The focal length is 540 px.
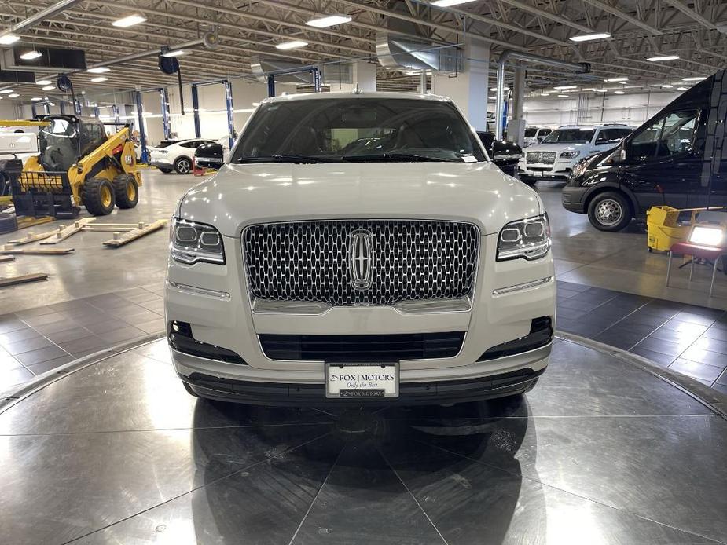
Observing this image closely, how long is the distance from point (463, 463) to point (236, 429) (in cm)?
112

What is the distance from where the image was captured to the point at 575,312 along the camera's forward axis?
471 centimetres

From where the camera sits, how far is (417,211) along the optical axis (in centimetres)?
205

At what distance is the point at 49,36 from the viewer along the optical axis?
1902 cm

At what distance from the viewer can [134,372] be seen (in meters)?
3.38

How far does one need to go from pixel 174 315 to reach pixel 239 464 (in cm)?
75

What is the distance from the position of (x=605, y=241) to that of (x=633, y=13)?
11286 millimetres

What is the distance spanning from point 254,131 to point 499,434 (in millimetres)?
2269

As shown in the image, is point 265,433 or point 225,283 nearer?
point 225,283

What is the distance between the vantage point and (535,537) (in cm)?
194

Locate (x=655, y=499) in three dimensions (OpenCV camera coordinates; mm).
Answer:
(1171, 908, 2156)

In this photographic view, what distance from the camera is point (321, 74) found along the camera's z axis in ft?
73.4

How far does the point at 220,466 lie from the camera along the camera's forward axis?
239cm

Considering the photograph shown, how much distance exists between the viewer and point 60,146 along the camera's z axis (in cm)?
1080

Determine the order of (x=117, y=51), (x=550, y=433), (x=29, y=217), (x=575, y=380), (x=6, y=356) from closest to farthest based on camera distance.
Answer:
(x=550, y=433)
(x=575, y=380)
(x=6, y=356)
(x=29, y=217)
(x=117, y=51)

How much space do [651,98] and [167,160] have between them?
36191 mm

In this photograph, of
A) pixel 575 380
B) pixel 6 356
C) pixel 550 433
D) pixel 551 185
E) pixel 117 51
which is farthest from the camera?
pixel 117 51

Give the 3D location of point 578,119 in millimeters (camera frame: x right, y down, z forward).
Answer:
(17573, -12474, 43938)

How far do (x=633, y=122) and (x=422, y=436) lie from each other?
45.7 metres

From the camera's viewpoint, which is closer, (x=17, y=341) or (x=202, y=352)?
(x=202, y=352)

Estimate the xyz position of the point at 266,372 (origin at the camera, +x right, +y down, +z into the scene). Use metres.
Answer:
(-0.38, 0.39, 2.10)

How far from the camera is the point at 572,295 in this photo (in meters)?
5.25

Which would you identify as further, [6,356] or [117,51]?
[117,51]
